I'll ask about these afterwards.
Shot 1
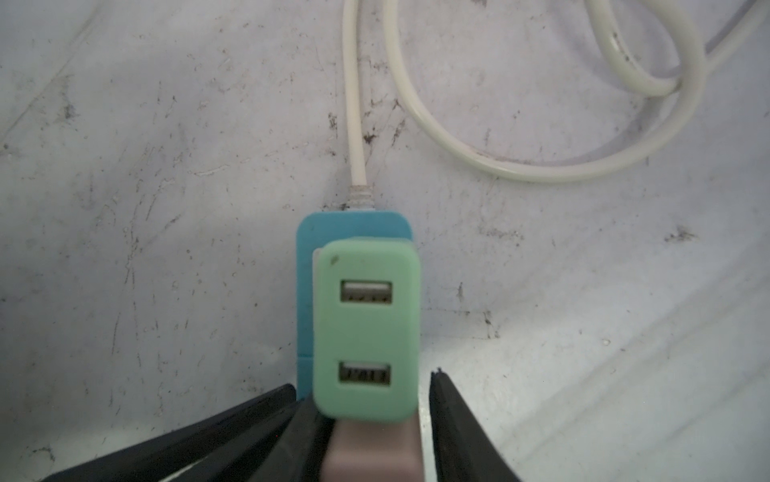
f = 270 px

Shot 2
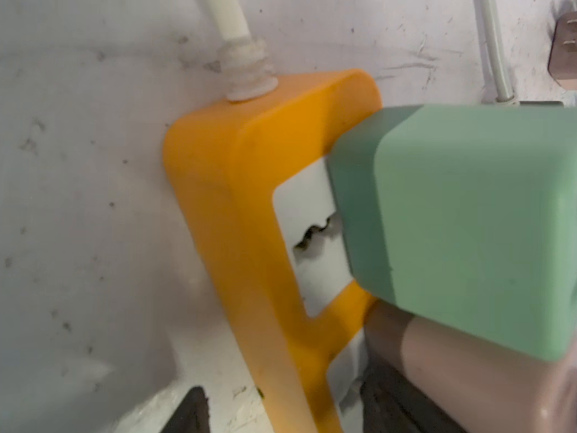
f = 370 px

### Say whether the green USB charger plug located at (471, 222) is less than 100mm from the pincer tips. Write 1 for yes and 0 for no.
1

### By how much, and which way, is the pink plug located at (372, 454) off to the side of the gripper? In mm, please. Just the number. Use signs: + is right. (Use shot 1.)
-1

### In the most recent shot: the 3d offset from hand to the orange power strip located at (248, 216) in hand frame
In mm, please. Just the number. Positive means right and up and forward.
[-8, +51, +4]

